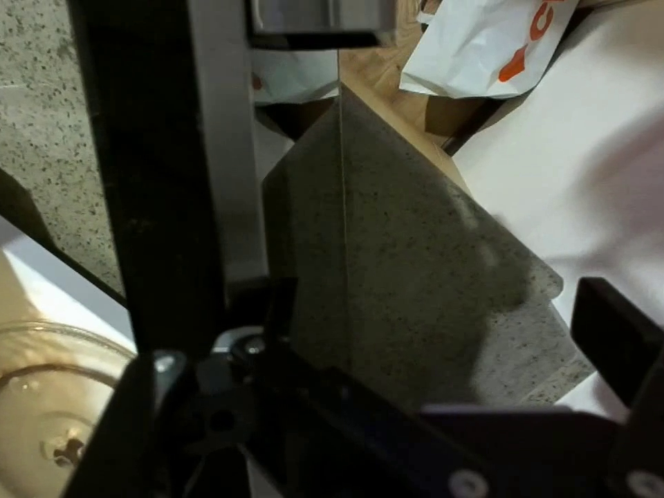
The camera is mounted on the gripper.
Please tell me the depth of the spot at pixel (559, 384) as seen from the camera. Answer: Depth: 33.7 cm.
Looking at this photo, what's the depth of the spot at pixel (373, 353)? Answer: Its depth is about 45.5 cm.
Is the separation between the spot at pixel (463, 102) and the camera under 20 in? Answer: Nope
